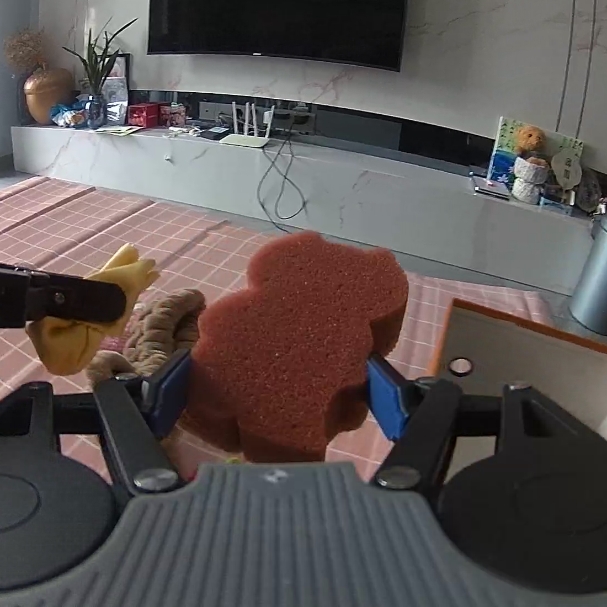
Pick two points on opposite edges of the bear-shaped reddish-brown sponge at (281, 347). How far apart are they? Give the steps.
Actual size ≈ 5.9 cm
Opposite edges: (199, 328), (364, 366)
Size in pixels = √((364 − 199)² + (366 − 328)²) = 169 px
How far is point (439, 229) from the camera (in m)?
1.46
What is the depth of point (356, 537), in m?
0.05
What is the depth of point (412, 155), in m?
1.64
